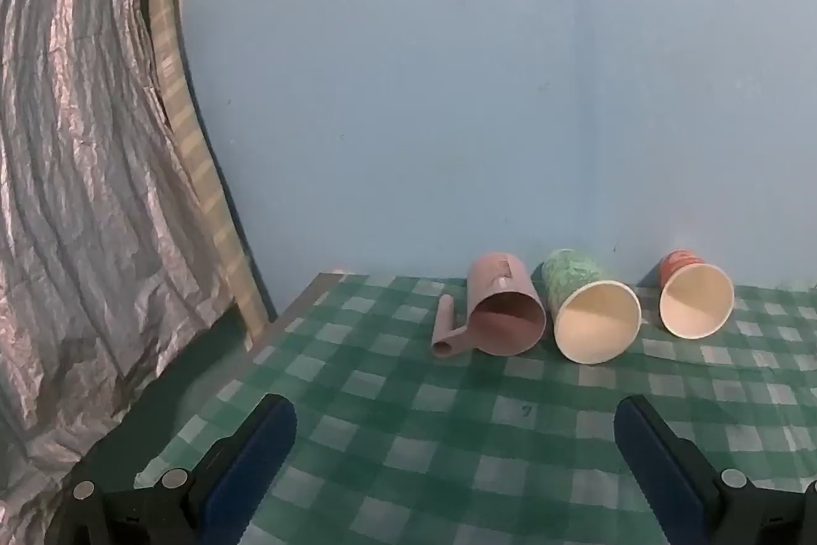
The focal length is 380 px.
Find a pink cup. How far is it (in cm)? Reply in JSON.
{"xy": [505, 312], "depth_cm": 39.9}
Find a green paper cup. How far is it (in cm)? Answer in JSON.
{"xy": [596, 312], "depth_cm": 37.6}
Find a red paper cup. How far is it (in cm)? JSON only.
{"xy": [696, 290], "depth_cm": 36.9}
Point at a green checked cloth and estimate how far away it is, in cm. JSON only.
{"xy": [457, 509], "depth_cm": 22.7}
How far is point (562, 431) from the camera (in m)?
0.280
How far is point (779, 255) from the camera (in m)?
0.398
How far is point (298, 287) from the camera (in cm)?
58.1
